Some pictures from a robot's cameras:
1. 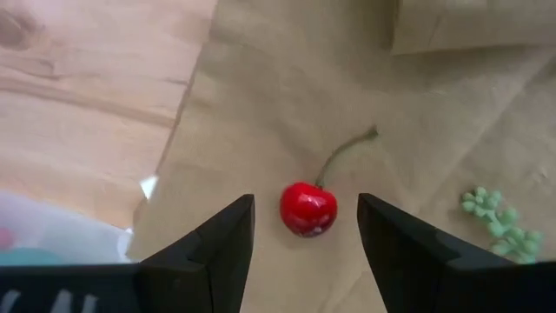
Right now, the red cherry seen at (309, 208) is 0.5 cm from the gripper tips.
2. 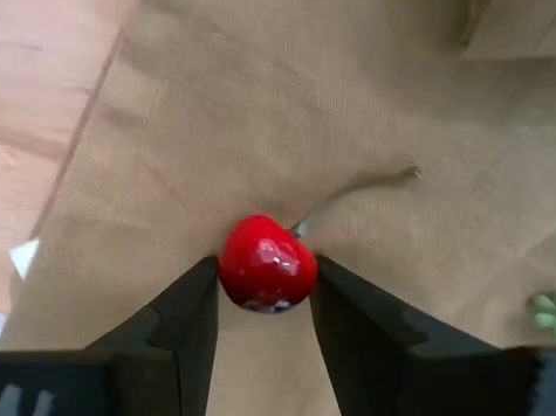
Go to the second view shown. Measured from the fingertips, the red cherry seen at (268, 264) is 1.6 cm away.
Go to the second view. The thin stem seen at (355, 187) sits 3.3 cm from the gripper's fingertips.
